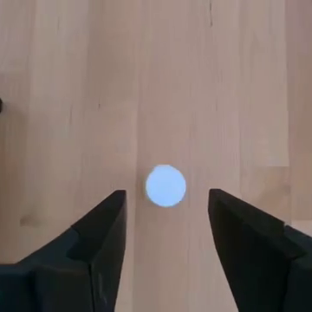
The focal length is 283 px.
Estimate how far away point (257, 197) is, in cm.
25.0
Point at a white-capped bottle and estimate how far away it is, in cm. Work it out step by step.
Position in the image: (166, 187)
Endpoints: (165, 164), (165, 207)
Size in pixels = 207 - 164 = 43 px
Physical size ~ 2.7 cm
Distance from the camera = focal length * physical size / size in pixels = 283 * 2.7 / 43 = 17.8 cm
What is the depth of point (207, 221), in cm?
24.5
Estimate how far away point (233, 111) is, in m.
0.26
